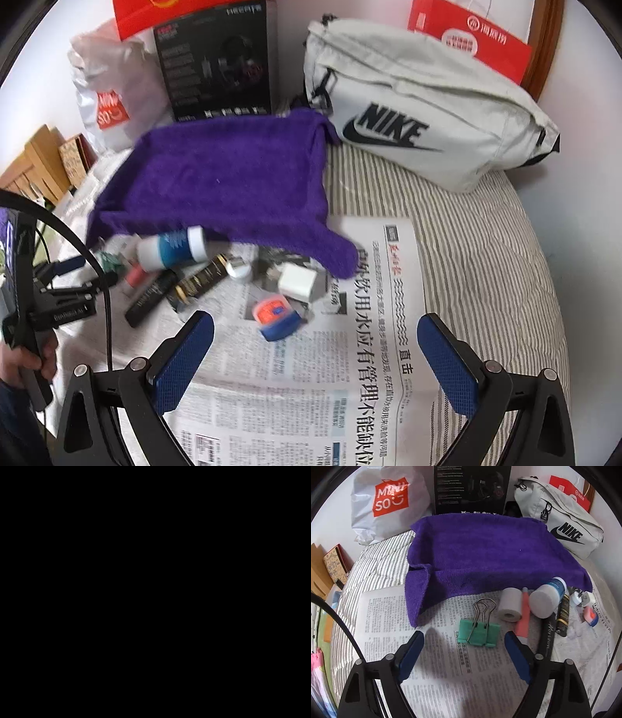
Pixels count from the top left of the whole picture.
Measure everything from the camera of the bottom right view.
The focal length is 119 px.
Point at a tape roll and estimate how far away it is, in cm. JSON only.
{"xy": [510, 606], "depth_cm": 11.8}
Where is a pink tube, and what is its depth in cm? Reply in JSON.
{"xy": [523, 619], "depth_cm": 12.7}
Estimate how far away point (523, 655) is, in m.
0.07
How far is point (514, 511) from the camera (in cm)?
31.6
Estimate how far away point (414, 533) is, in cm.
24.5
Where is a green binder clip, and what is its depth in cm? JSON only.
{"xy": [479, 632], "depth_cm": 11.6}
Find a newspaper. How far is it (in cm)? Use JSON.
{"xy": [435, 659], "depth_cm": 11.2}
